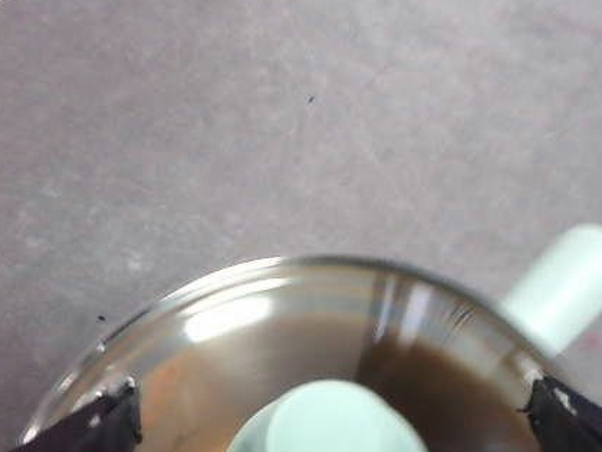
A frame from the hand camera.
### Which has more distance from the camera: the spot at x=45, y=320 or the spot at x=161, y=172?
the spot at x=161, y=172

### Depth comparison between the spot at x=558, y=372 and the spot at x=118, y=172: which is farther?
the spot at x=118, y=172

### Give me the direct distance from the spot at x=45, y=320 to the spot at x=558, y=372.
around 27.7 centimetres

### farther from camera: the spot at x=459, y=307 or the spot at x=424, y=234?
the spot at x=424, y=234

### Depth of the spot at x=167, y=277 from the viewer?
around 38.4 centimetres

